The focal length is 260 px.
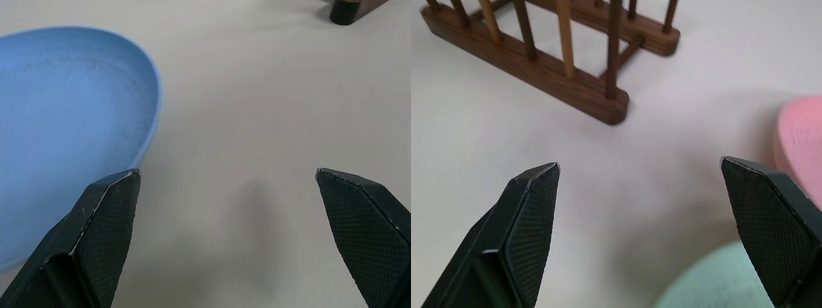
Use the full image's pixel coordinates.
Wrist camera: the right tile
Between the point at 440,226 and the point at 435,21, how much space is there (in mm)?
187

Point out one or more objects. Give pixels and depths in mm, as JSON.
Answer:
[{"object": "rack", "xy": [559, 70], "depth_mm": 210}]

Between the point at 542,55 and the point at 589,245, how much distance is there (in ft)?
0.512

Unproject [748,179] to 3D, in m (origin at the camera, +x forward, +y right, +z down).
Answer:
(0.083, 0.042, 0.008)

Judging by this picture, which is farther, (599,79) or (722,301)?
(599,79)

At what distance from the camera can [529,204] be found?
7.0 cm

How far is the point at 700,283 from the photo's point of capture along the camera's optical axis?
0.139 metres

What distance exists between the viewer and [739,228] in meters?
0.090

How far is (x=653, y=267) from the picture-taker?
15.2 centimetres

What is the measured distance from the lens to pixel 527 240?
6.8 centimetres

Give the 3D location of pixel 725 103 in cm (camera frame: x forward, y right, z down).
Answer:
(23.4, 9.7, -4.6)

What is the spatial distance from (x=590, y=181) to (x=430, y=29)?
0.230 meters

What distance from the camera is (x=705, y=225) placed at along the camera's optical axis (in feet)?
0.548

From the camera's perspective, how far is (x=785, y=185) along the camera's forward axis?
0.071 m

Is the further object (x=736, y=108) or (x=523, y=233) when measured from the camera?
(x=736, y=108)

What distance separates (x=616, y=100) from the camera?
199 mm

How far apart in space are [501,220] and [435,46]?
256 millimetres
